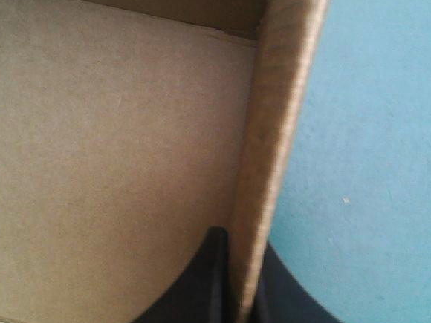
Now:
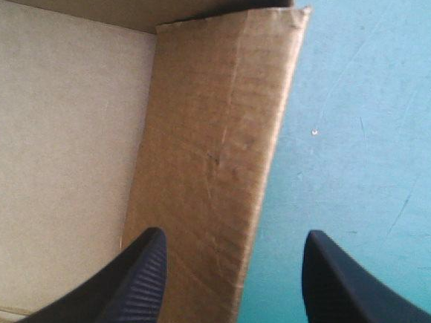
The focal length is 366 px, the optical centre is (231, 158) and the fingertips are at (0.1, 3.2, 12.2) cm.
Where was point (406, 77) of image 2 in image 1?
out of view
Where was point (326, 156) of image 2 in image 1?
[356, 222]
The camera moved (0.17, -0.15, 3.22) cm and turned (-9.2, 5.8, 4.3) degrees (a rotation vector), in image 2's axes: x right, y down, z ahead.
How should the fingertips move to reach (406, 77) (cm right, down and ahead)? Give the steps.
Match in image 1: out of view, so can't triangulate
Estimated depth ≈ 21.9 cm
Right of the camera = (x − centre x) × depth / focal length = (406 − 231) × 21.9 / 366 = 10.5 cm
Down from the camera = (y − centre y) × depth / focal length = (77 − 158) × 21.9 / 366 = -4.8 cm
Offset = (right, down, depth) − fingertips = (10.5, -4.8, 21.9) − (0.1, 3.2, 12.2) = (10.4, -8.0, 9.7) cm
Between the fingers? no
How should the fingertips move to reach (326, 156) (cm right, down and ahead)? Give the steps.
Match in image 1: (356, 222)
Lens distortion: small
Corrected for the turn = (356, 222) rotated by (9.2, -5.8, -4.3) degrees = (317, 154)
Disparity in x = 317 − 326 = -9 px, too small to triangulate
Estimated depth ≈ 22.3 cm
Right of the camera = (x − centre x) × depth / focal length = (326 − 231) × 22.3 / 366 = 5.8 cm
Down from the camera = (y − centre y) × depth / focal length = (156 − 158) × 22.3 / 366 = -0.1 cm
Offset = (right, down, depth) − fingertips = (5.8, -0.1, 22.3) − (0.1, 3.2, 12.2) = (5.7, -3.3, 10.1) cm
Between the fingers? no
